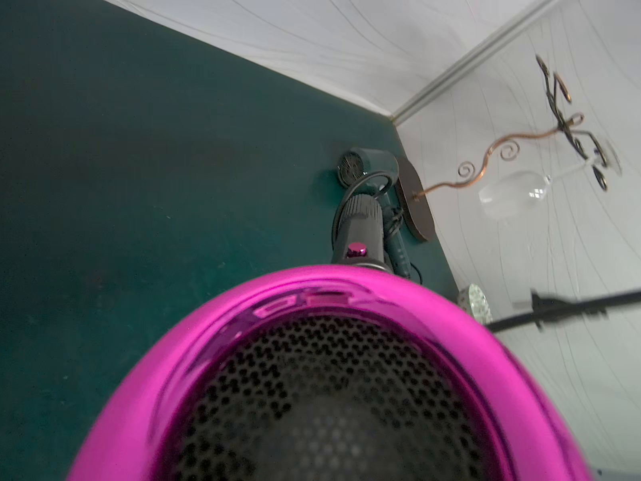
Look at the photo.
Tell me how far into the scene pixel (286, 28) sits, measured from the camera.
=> 0.429 metres.
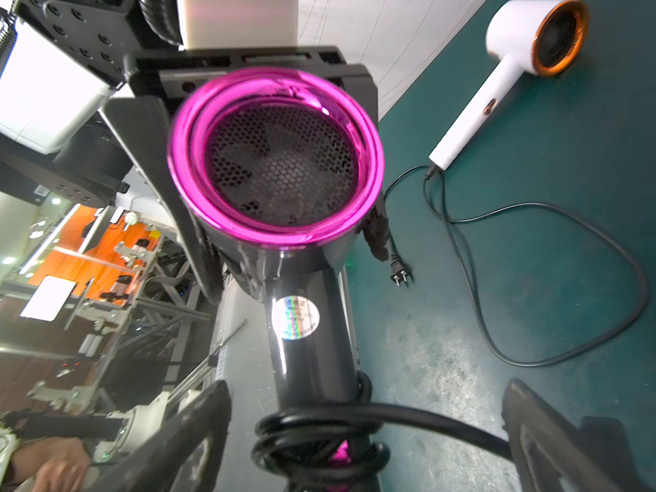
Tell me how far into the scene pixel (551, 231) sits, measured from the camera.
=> 0.274 metres.
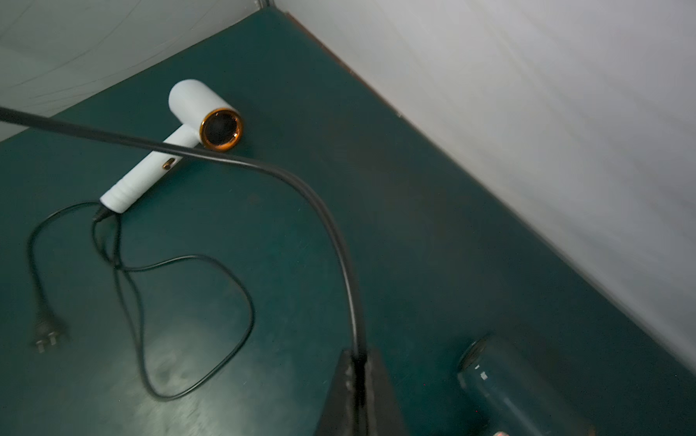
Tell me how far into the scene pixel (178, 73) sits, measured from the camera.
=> 0.584 metres.
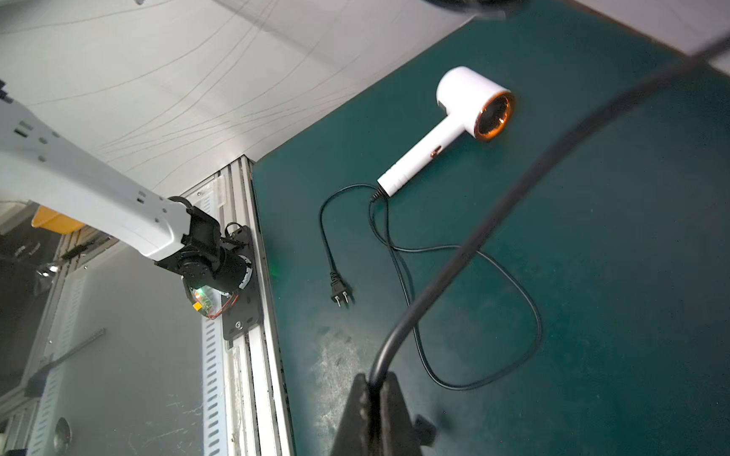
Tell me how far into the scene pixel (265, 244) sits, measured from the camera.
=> 0.551 metres.
